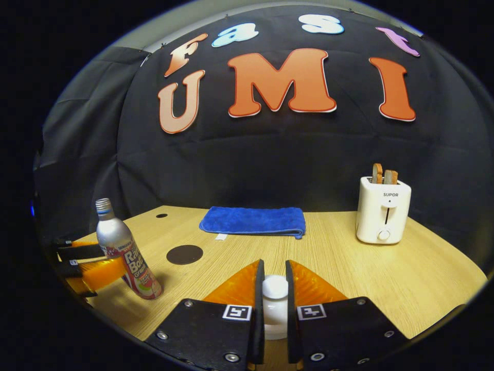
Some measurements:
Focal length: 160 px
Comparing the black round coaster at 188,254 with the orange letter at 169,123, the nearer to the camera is the black round coaster.
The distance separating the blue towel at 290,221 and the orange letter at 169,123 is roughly sixty-nine centimetres.
